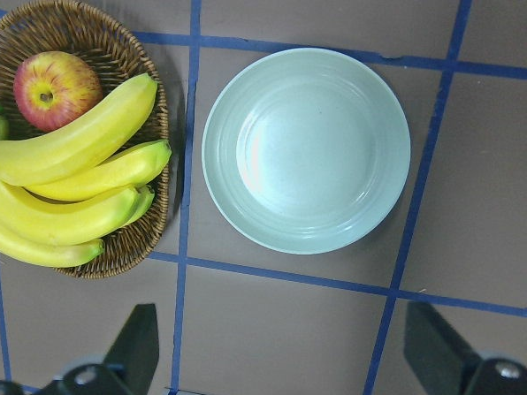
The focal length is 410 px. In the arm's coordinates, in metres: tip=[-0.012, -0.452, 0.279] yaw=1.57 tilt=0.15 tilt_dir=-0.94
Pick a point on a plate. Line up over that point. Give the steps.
Plate: pixel (306, 152)
Spot straight below the gripper: (301, 170)
Gap right in the picture ~ 0.004 m
Gap up in the picture ~ 0.018 m
Picture right, in the arm's axes = (cos(yaw), sin(yaw)) = (cos(1.57), sin(1.57)) = (0.001, 1.000)
Picture up, in the arm's axes = (-sin(yaw), cos(yaw)) = (-1.000, 0.001)
Move = gap right * picture right + gap up * picture up = 0.004 * (0.001, 1.000) + 0.018 * (-1.000, 0.001) = (-0.018, 0.004) m
Goal = tip + move = (-0.012, -0.452) + (-0.018, 0.004) = (-0.030, -0.448) m
Length of the move = sqrt((-0.018)**2 + 0.004**2) = 0.018 m
Lined up to begin with (within 0.02 m)? 0.018 < 0.02, so yes
